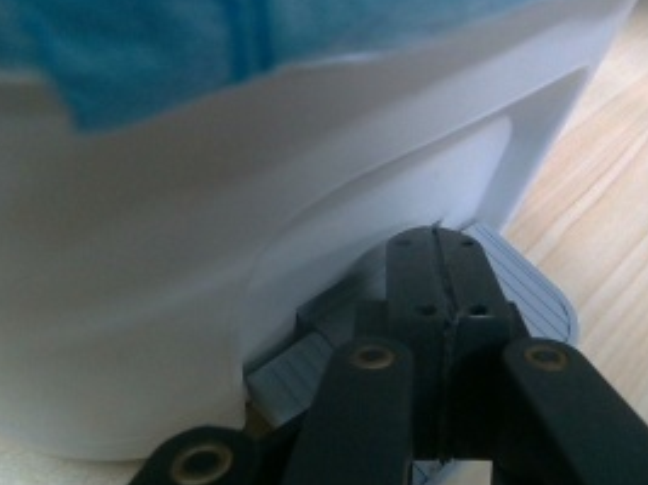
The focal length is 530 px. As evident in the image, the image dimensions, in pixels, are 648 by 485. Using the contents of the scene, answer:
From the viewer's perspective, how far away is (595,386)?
0.058 meters

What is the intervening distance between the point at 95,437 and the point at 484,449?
0.069 meters

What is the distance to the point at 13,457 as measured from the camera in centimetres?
11.7

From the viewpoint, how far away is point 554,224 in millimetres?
165

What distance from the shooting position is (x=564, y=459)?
0.165 feet

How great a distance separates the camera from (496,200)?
12.4cm

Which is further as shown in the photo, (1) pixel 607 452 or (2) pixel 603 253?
(2) pixel 603 253

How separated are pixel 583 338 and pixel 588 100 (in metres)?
0.118

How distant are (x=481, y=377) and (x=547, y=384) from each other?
0.055ft

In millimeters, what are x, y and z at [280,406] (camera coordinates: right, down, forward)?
(-7, 28, 92)

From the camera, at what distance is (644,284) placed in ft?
0.497

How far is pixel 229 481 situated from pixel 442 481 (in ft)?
0.215

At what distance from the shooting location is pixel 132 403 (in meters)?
0.096

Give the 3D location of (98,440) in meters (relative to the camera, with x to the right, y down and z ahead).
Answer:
(-0.040, 0.036, 0.099)

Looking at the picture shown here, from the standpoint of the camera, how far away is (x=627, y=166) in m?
0.185

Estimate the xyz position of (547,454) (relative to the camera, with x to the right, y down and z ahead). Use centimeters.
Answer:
(2.4, 2.3, 5.4)

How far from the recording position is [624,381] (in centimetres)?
13.2

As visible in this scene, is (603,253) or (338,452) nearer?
(338,452)

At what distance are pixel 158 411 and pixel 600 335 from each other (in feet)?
0.380
